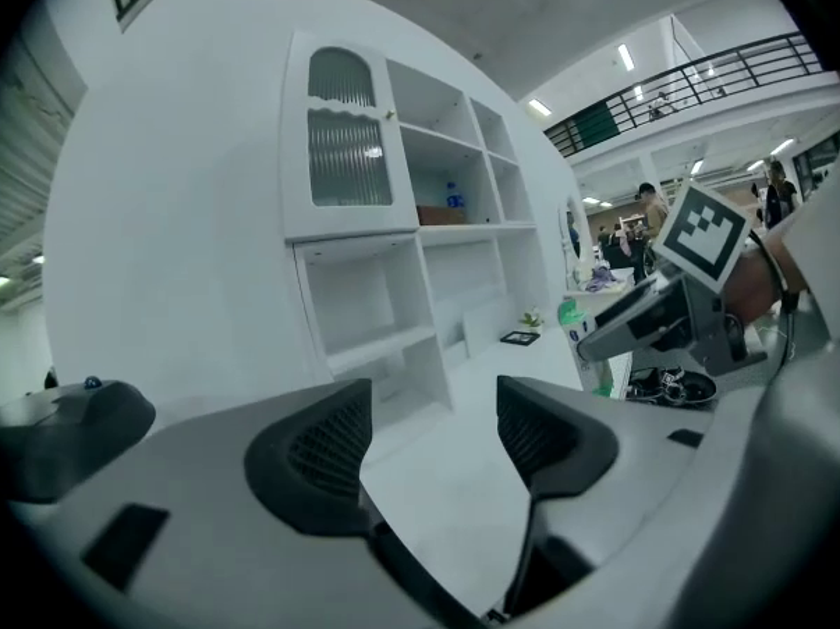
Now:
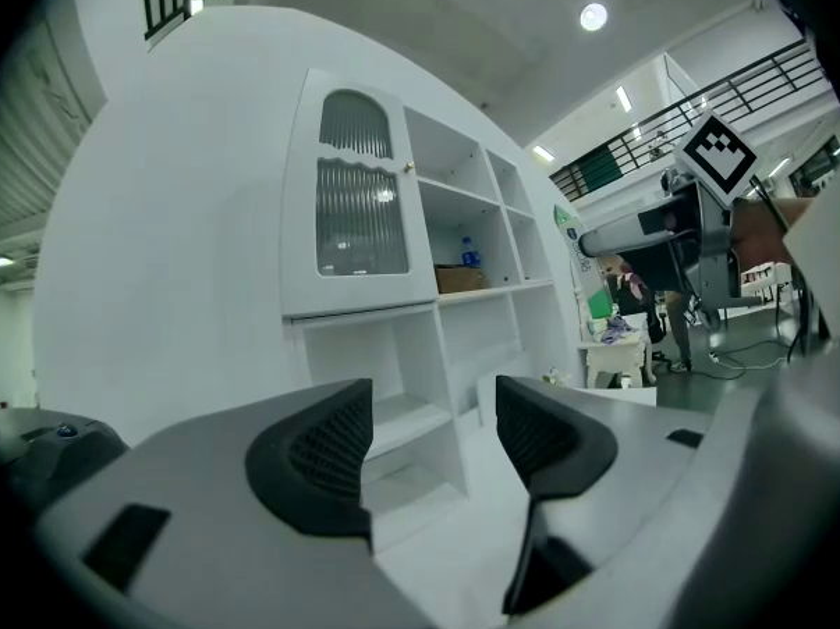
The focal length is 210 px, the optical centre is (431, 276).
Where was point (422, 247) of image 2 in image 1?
[404, 183]
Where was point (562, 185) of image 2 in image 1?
[556, 141]
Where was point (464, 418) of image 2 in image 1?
[450, 350]
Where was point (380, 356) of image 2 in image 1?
[373, 293]
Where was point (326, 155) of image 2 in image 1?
[315, 106]
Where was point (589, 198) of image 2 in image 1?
[584, 154]
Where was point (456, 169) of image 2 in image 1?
[441, 117]
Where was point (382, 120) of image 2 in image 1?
[365, 72]
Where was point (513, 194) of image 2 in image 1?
[497, 141]
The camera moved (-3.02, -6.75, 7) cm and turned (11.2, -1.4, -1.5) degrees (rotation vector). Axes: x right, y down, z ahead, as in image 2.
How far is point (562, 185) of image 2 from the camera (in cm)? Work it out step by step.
Same point in image 1: (556, 141)
Lens distortion: too large to triangulate
Depth ≈ 377.7 cm
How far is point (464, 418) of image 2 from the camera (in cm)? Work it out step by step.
Same point in image 1: (450, 350)
Lens distortion: too large to triangulate
Depth ≈ 70.1 cm
